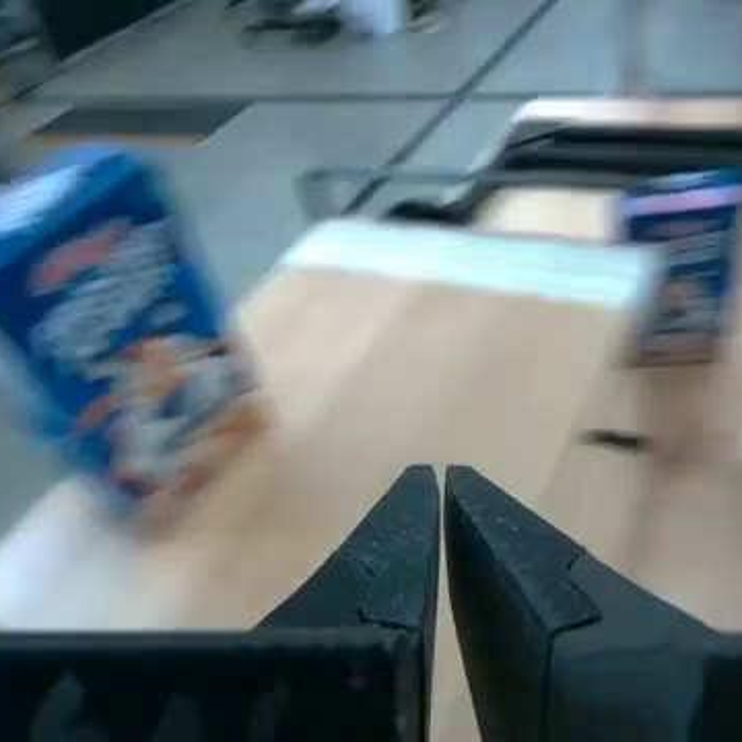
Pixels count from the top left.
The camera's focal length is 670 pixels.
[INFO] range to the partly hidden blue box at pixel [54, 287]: 19.2 cm
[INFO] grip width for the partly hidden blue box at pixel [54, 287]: 7.4 cm
